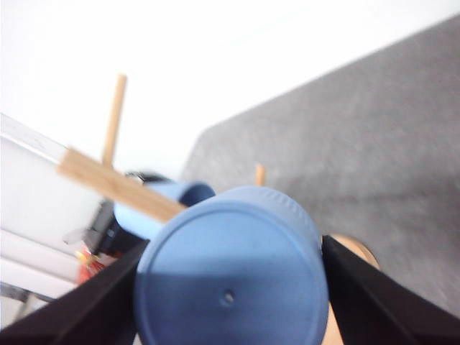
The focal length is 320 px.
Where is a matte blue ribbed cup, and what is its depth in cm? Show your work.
Location: (231, 273)
Edges: (139, 265), (322, 265)
Apparent size = 322 - 139 = 183 px
Physical size ≈ 5.3 cm
Depth = focal length · physical size / apparent size = 320 · 5.3 / 183 = 9.3 cm
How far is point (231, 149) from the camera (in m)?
0.86
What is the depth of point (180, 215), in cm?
9.8
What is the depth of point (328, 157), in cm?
54.0
